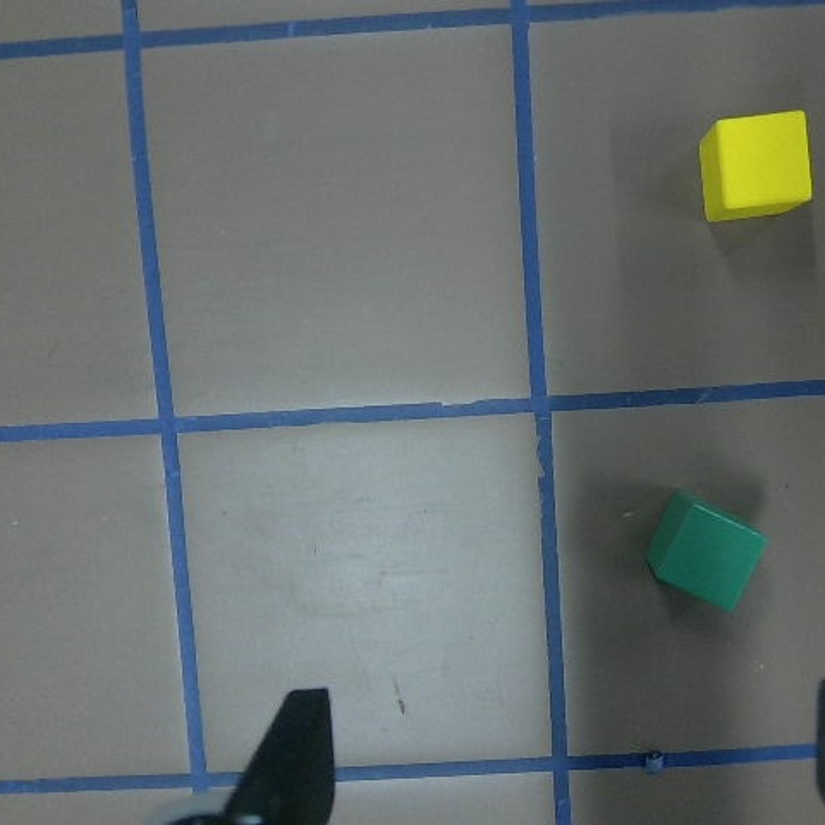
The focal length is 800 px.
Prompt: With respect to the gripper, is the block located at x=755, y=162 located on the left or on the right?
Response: My answer: right.

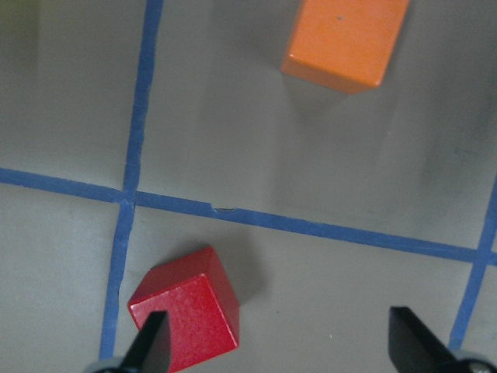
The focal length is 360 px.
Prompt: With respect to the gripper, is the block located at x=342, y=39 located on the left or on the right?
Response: My answer: right.

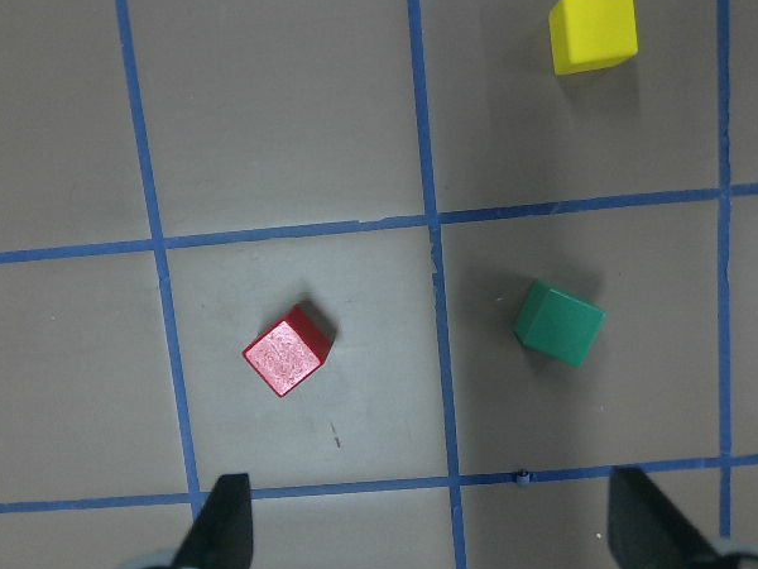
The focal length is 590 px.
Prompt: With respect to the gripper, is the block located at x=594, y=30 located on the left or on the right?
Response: My answer: right.

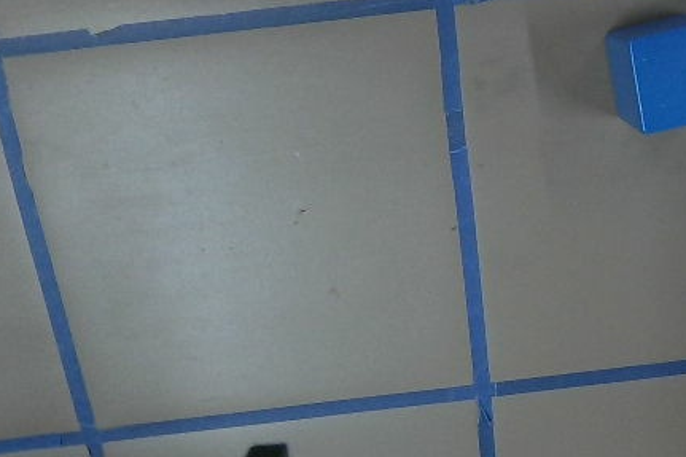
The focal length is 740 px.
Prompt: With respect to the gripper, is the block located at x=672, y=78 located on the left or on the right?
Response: My answer: right.

